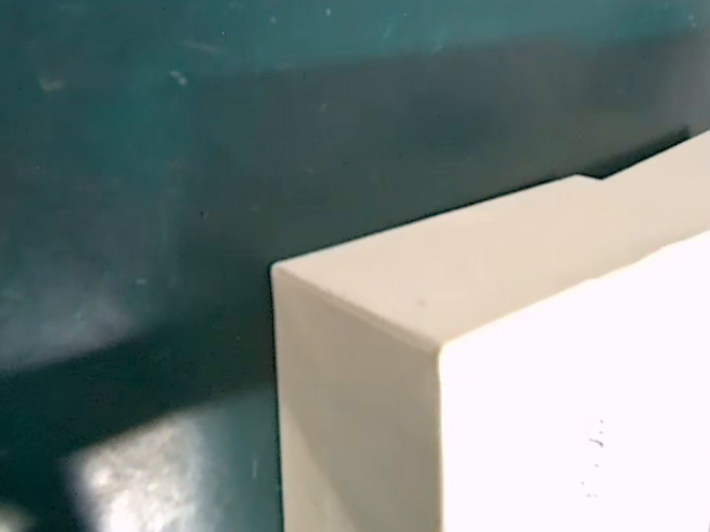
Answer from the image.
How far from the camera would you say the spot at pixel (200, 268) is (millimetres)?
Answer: 99 millimetres
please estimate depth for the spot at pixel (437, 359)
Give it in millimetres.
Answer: 86 millimetres
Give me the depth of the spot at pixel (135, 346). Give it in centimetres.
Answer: 9.6 centimetres
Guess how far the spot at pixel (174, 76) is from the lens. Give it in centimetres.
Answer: 9.0 centimetres
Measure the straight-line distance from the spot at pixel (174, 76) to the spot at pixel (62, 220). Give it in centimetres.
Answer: 2.2 centimetres
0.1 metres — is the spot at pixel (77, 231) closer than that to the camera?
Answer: Yes
